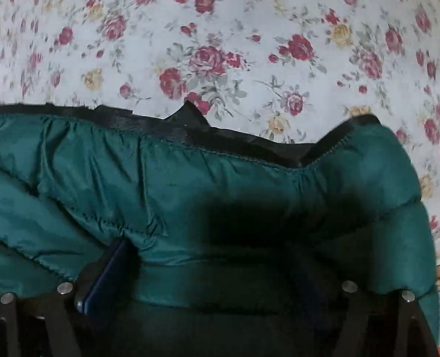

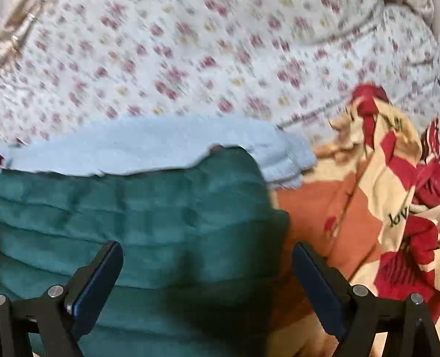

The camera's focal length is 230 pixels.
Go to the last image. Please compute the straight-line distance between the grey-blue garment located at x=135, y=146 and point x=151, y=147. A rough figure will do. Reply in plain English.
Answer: As the crow flies, the grey-blue garment located at x=135, y=146 to point x=151, y=147 is 3 cm.
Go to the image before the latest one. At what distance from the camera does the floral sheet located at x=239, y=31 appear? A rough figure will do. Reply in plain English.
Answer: Relative to the camera, the floral sheet located at x=239, y=31 sits at a depth of 17 cm.
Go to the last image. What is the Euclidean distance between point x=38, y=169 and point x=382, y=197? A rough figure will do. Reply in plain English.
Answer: The 3D distance between point x=38, y=169 and point x=382, y=197 comes to 72 cm.
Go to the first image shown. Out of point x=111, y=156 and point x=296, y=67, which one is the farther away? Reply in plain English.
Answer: When point x=111, y=156 and point x=296, y=67 are compared by camera distance, the farther is point x=296, y=67.
